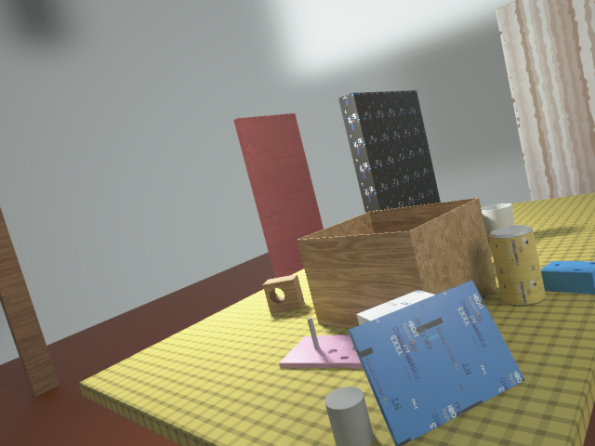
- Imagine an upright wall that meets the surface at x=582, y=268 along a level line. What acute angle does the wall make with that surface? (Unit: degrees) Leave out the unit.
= 89
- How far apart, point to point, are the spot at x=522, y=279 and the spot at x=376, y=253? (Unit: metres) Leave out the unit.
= 0.237
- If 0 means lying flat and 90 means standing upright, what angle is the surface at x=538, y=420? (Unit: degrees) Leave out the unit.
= 0
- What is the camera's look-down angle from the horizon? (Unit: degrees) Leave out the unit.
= 6
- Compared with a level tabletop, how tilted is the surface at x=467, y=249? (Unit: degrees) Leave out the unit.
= 90
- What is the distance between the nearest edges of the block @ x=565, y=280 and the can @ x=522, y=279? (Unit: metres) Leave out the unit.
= 0.012
